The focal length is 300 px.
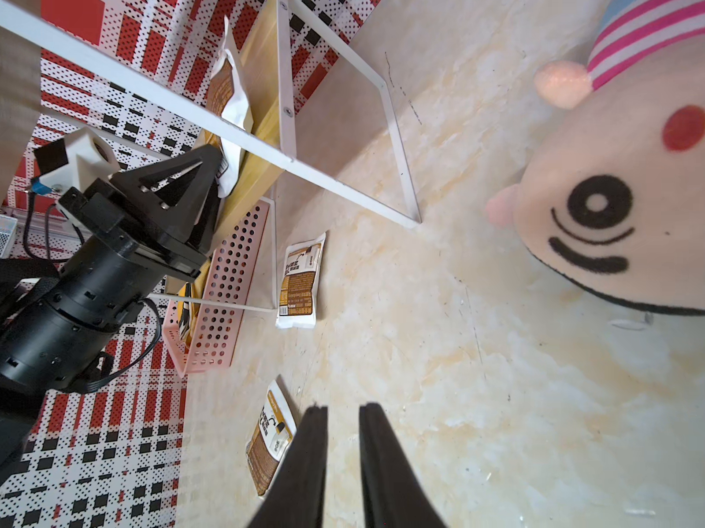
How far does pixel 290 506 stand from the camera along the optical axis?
0.057 m

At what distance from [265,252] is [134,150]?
0.370 meters

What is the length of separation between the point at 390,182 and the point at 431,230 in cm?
8.7

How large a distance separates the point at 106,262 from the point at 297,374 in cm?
26.6

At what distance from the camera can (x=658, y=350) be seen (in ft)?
0.564

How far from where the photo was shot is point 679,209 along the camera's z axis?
11.1 centimetres

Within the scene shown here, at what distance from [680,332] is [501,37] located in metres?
0.262

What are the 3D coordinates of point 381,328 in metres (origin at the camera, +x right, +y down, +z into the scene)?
(0.031, 0.064, 0.317)

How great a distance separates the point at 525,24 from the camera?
26.6 centimetres

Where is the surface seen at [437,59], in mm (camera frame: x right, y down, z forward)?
(95, -215, 334)

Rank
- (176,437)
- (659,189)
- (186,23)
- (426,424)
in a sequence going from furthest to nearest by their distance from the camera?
(176,437) > (186,23) > (426,424) > (659,189)

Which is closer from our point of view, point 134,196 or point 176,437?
point 134,196

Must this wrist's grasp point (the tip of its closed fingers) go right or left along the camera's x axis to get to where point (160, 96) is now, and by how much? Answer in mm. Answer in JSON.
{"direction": "left", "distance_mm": 90}

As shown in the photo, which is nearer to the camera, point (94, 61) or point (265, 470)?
point (94, 61)

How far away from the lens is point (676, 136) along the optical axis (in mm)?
111

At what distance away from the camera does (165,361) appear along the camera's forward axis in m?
0.781

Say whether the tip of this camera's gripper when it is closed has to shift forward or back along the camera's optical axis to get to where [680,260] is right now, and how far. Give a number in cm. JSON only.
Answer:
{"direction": "forward", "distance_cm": 2.1}

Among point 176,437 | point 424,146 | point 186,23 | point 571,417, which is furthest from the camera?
point 176,437

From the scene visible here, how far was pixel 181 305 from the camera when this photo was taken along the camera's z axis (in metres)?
0.651

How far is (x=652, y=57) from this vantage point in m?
0.131

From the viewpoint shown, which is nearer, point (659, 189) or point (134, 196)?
point (659, 189)

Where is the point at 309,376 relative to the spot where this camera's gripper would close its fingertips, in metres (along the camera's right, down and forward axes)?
(-0.054, 0.089, 0.294)

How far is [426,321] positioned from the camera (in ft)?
0.920

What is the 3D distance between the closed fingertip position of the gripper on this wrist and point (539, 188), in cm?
14.6

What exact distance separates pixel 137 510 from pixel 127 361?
0.993 feet

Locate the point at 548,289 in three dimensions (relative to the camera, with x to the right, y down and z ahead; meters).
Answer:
(0.137, 0.017, 0.215)

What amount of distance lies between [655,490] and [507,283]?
127mm
